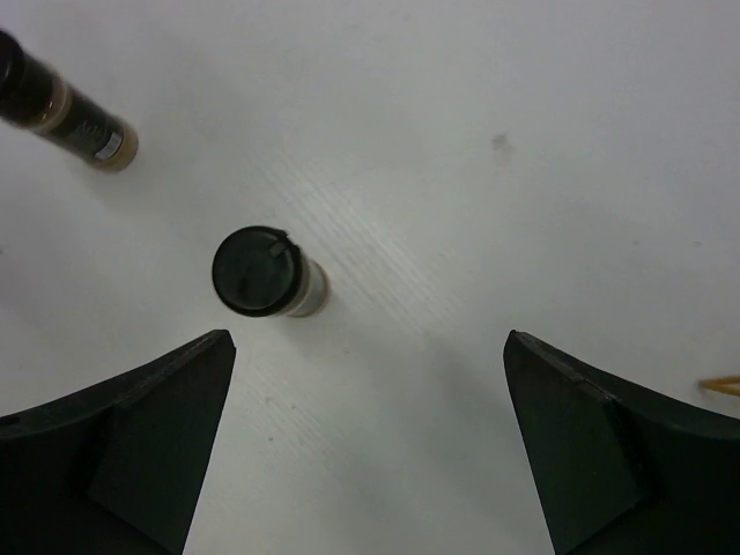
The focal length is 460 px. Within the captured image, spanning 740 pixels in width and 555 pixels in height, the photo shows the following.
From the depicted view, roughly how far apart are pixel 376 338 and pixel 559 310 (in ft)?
0.39

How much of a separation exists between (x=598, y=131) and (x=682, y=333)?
0.463ft

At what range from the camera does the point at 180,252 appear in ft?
1.00

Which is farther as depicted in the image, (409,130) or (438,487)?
(409,130)

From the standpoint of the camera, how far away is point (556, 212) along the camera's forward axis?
0.30 metres

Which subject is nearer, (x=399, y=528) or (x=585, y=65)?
(x=399, y=528)

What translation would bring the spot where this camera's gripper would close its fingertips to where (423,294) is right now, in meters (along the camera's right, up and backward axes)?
(0.037, 0.009, -0.147)

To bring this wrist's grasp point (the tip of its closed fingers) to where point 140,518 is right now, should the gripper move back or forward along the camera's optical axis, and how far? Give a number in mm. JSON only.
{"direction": "back", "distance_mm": 57}

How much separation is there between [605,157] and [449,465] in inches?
8.80

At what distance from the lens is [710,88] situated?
299mm

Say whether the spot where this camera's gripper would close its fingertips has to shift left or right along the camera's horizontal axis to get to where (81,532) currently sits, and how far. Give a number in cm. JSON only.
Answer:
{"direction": "left", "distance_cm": 4.7}

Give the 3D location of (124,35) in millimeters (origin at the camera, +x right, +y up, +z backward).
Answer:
(-173, 173, -323)

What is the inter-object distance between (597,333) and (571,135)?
0.13m

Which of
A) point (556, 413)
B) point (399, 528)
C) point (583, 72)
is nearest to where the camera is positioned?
point (556, 413)

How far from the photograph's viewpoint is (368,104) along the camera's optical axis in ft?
1.01

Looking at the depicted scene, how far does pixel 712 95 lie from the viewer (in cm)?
29.8

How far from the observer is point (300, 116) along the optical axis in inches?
12.24

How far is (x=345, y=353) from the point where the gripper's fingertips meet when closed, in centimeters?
14.9

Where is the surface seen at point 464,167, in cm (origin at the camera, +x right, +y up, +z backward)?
(6.5, 7.2, -30.2)

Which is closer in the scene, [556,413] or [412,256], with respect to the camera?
[556,413]

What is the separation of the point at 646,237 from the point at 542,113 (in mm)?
105

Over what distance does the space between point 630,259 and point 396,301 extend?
15.3 cm

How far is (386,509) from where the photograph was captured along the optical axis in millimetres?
284

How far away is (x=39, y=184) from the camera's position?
0.32 m

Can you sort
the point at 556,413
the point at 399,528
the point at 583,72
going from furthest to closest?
the point at 583,72 > the point at 399,528 > the point at 556,413

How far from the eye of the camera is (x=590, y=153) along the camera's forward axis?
298mm

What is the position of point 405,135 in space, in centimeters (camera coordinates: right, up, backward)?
(2.6, 9.4, -30.6)
